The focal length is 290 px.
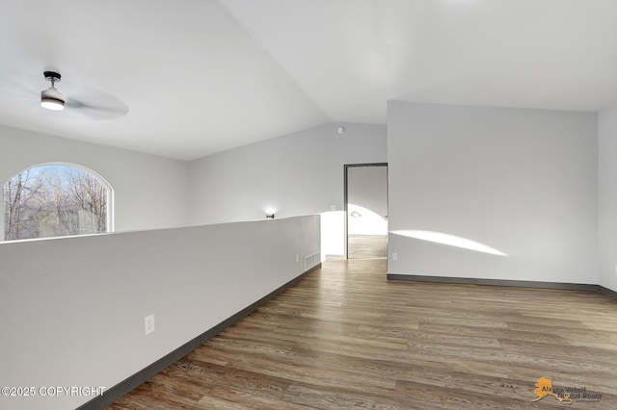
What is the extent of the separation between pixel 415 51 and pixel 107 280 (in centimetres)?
341

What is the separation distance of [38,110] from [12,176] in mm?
1185

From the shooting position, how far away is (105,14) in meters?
2.44

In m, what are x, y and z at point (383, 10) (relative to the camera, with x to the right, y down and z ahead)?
(0.64, -1.68, 2.52)

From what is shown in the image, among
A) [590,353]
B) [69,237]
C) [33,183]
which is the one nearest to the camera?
[69,237]

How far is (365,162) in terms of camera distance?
6.29 meters

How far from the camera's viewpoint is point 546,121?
4.08 meters

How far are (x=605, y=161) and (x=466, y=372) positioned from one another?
3.65 meters

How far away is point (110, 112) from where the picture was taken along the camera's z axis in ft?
11.2

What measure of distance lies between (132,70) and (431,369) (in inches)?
161

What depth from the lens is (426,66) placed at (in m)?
3.40

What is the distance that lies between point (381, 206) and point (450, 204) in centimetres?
637

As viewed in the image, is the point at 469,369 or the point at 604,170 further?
the point at 604,170

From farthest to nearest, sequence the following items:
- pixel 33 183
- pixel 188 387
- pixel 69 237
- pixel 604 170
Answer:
pixel 33 183 > pixel 604 170 > pixel 188 387 > pixel 69 237

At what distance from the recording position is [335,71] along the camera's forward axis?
385 centimetres

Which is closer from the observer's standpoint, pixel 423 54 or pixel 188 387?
pixel 188 387

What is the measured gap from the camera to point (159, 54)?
3092mm

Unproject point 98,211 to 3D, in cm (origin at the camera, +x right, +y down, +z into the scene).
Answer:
(-410, 12, 572)

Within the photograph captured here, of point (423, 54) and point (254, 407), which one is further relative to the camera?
point (423, 54)

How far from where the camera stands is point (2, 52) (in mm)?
2592

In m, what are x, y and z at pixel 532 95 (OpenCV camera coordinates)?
(2.83, -1.38, 3.70)

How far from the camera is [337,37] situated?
119 inches

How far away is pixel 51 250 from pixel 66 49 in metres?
2.28
